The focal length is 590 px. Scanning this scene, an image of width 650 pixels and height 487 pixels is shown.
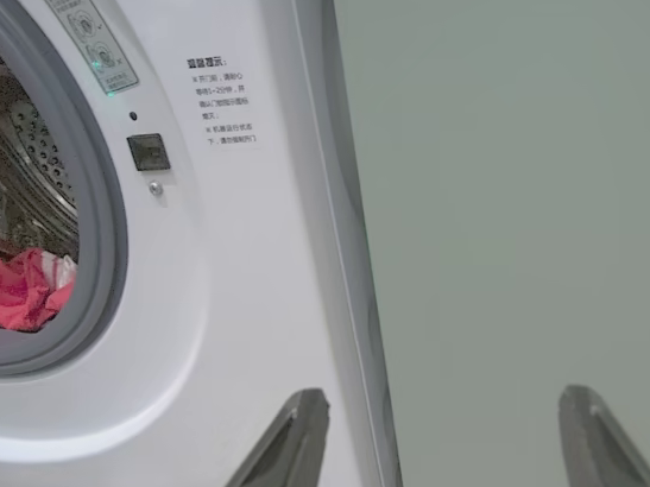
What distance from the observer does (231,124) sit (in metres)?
0.382

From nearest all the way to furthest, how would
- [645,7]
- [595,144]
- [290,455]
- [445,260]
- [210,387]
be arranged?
[290,455] → [645,7] → [595,144] → [445,260] → [210,387]

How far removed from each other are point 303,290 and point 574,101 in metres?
0.210

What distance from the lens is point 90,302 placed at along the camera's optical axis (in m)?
0.488

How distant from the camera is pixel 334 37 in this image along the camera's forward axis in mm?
373

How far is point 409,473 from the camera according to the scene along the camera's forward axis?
47.4 centimetres

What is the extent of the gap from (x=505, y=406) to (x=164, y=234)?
281mm

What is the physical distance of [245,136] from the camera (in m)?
0.382

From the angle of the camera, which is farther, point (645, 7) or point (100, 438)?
point (100, 438)

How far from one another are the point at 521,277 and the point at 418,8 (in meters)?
0.173

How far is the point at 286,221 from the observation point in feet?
1.302

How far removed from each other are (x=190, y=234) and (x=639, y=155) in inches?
11.87

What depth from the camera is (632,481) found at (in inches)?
2.93

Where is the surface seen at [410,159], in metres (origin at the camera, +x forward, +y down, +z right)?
(0.376, -0.051, 0.054)

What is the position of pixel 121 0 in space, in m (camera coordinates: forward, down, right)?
(0.372, -0.129, -0.107)

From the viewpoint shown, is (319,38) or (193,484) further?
(193,484)

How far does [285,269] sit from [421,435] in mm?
176

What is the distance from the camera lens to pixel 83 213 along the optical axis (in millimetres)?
456

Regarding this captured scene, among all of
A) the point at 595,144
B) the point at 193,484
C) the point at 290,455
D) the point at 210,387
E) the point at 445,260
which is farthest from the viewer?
the point at 193,484

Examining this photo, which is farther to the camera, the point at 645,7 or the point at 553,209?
the point at 553,209

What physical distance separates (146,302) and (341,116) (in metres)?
0.212

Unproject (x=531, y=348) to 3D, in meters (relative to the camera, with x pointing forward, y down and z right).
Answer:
(0.401, 0.074, 0.148)

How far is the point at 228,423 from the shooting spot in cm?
48.0
